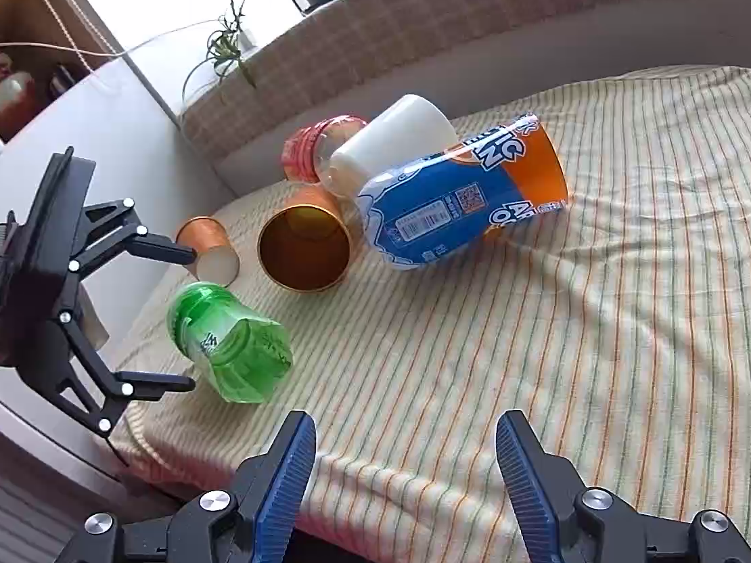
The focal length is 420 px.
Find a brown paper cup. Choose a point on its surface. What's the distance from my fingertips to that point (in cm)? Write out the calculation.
Where the fingertips would meet: pixel (410, 428), depth: about 12.9 cm
Brown paper cup: pixel (306, 241), depth: about 34.0 cm
Forward = object depth - fingertip depth = 34.0 - 12.9 = 21.1 cm
Right of the fingertips: about -8.5 cm
Down from the fingertips: about -9.6 cm
Straight-line distance = sqrt(forward^2 + right^2 + down^2) = sqrt(21.1^2 + (-8.5)^2 + (-9.6)^2) = 24.7 cm
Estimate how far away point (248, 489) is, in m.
0.079
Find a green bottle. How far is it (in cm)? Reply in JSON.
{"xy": [243, 352], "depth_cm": 25.0}
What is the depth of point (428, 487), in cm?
16.9
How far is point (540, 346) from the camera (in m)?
0.193
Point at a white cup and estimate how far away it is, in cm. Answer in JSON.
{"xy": [412, 128], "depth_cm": 31.1}
